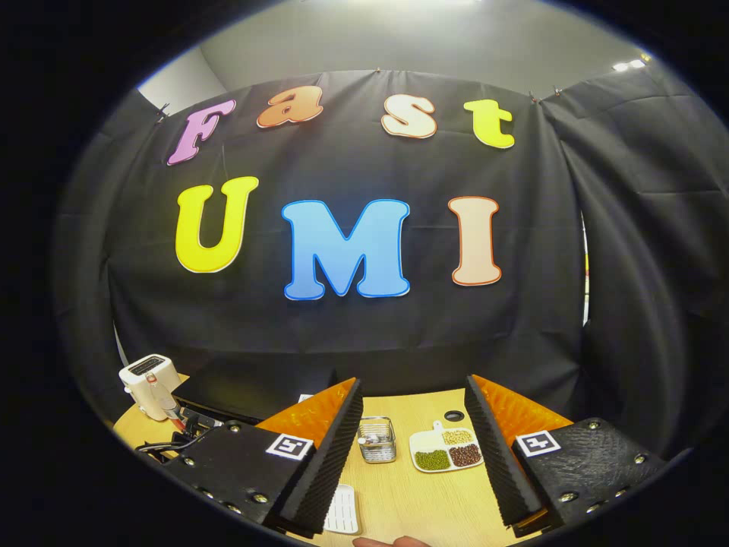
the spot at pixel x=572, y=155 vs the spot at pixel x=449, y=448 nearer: spot at pixel x=449, y=448
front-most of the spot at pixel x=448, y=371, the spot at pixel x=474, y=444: spot at pixel x=474, y=444
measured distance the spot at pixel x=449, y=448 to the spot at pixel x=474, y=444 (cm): 5.7
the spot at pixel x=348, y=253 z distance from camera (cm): 64.4
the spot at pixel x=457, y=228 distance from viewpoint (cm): 62.8
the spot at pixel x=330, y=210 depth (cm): 63.8
